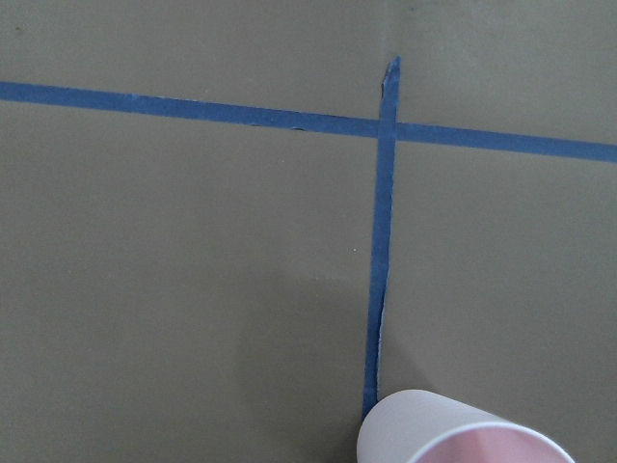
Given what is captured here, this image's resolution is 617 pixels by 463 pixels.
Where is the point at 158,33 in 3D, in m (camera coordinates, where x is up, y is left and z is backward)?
(0.106, 0.079, -0.235)

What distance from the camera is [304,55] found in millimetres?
241

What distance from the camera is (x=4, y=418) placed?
8.37 inches

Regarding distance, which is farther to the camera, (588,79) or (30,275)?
(588,79)

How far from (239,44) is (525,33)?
16.2cm

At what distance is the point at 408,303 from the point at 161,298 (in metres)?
0.126

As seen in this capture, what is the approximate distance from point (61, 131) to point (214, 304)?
11.7cm

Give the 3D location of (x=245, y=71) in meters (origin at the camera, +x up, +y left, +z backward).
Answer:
(0.086, 0.034, -0.238)

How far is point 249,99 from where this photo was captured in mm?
237

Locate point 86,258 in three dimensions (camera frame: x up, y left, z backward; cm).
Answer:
(-1.2, 11.0, -22.2)

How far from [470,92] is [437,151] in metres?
0.040

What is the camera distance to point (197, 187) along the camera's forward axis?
0.230 metres

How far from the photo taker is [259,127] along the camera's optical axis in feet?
0.773

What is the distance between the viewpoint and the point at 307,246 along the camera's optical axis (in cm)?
23.2

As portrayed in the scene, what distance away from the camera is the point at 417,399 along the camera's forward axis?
207 mm

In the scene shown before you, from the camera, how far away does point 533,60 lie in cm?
25.3

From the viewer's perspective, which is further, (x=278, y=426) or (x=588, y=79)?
(x=588, y=79)

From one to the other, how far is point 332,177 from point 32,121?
0.155m

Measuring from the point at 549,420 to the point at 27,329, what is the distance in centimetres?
26.9

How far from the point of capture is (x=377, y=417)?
8.25 inches

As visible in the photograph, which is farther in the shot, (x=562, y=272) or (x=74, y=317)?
(x=562, y=272)
